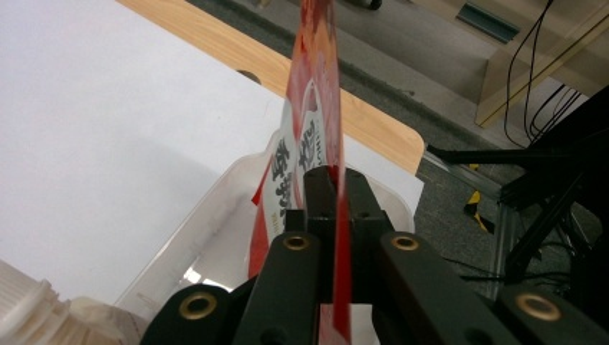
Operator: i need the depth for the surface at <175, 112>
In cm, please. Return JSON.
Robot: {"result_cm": 32.9}
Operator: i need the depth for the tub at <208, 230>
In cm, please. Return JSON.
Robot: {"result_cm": 26.3}
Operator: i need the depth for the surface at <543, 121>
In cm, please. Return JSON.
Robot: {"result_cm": 136.5}
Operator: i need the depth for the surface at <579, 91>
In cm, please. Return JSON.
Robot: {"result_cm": 114.3}
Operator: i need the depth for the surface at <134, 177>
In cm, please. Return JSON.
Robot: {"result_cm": 28.3}
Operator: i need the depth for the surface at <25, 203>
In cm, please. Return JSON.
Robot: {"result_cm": 25.1}
